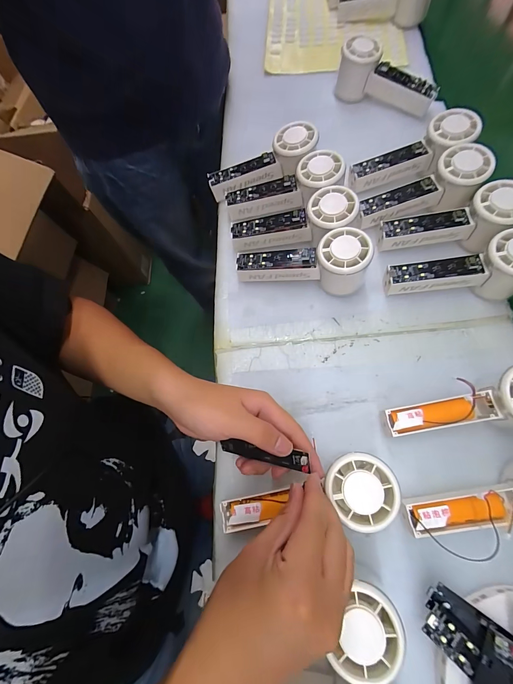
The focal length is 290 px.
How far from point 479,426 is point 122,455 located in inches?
14.86

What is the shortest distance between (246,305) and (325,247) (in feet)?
0.38

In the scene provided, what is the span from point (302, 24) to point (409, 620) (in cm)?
92.1

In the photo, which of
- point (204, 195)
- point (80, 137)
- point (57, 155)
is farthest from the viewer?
point (57, 155)

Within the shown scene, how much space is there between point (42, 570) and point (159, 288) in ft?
3.81

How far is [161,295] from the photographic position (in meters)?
1.27

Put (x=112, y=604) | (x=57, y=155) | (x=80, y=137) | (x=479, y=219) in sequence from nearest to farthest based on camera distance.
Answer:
1. (x=112, y=604)
2. (x=479, y=219)
3. (x=80, y=137)
4. (x=57, y=155)

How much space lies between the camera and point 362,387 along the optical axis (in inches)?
12.62

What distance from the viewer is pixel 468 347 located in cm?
32.1

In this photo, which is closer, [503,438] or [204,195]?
[503,438]

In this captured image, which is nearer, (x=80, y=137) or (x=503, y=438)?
(x=503, y=438)

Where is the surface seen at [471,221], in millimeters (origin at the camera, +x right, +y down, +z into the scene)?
(246, -138, 333)

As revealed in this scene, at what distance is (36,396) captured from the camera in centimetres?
23.2

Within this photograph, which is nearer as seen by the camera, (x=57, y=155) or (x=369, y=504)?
(x=369, y=504)

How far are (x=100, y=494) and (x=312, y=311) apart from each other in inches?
11.52

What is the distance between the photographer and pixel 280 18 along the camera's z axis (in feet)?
1.96

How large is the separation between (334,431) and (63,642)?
27.1cm

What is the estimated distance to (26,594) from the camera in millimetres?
192

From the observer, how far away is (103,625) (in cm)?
25.9

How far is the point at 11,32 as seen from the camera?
323 mm

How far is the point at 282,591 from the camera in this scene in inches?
6.49

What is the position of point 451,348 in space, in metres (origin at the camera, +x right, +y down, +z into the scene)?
(0.216, 0.007, 0.324)

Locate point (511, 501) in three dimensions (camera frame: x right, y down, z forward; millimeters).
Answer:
(213, 134, 244)
